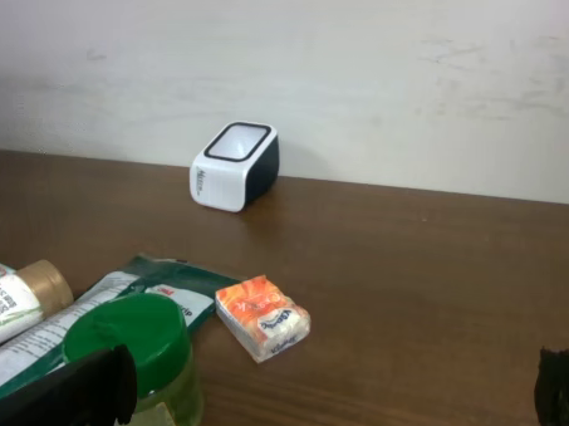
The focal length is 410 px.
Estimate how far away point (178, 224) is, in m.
0.52
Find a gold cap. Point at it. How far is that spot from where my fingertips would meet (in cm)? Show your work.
Where the fingertips would meet: at (323, 374), depth ≈ 9.5 cm
Gold cap: at (42, 277), depth ≈ 34.6 cm
Ahead = object depth - fingertip depth = 34.6 - 9.5 = 25.1 cm
Right of the fingertips ≈ -24.2 cm
Down from the fingertips ≈ 1.0 cm
Total distance = √(ahead² + right² + down²) = √(25.1² + (-24.2)² + 1.0²) = 34.9 cm
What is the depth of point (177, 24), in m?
0.59
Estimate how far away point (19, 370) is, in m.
0.29
